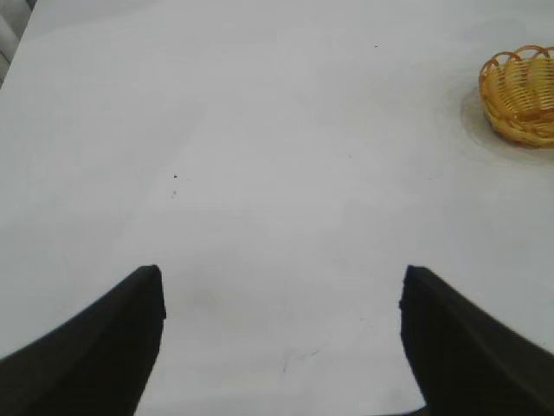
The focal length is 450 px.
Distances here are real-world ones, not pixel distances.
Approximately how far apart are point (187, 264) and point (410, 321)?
0.277m

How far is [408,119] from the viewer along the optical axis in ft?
1.521

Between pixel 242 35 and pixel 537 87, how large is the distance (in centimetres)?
32.6

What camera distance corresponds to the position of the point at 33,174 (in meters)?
0.420

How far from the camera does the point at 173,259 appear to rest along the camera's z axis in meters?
0.370

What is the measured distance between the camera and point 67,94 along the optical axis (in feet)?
1.587

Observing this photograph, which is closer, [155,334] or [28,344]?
[155,334]

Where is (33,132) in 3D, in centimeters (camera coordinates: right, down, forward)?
(-25.0, -6.5, 45.2)

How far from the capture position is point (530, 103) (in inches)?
17.05

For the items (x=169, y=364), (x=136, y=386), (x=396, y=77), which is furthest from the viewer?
(x=396, y=77)

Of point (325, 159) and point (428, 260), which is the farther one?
point (325, 159)

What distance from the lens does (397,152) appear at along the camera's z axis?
0.438 meters

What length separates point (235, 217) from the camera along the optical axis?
393 millimetres

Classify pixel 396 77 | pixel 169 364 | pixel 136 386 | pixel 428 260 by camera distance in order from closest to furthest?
pixel 136 386, pixel 169 364, pixel 428 260, pixel 396 77

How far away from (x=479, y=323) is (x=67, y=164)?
0.421 metres

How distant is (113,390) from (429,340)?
2.73 inches

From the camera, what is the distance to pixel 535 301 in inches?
13.66

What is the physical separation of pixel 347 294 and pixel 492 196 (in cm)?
16.8

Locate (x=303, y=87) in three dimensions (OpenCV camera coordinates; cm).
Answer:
(2.3, -12.0, 49.1)

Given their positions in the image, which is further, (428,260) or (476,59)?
(476,59)

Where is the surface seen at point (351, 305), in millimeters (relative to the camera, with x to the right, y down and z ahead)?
(54, 84, 347)

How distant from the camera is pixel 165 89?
1.601ft

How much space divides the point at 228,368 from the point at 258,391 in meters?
0.026
